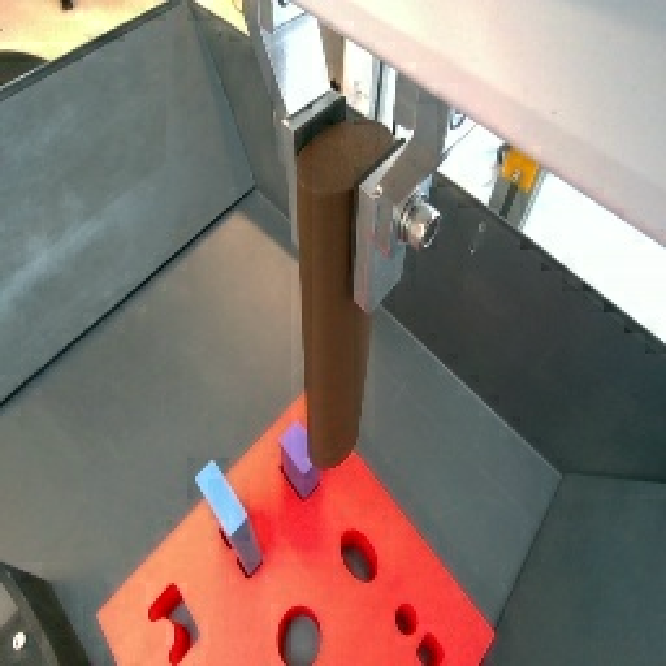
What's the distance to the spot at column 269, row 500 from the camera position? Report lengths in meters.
0.367

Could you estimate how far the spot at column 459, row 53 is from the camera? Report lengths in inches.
2.9

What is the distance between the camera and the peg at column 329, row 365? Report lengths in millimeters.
168

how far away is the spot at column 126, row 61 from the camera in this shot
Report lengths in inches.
19.9

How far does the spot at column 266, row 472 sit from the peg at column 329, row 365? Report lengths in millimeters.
234

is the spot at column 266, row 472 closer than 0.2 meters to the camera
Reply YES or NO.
NO

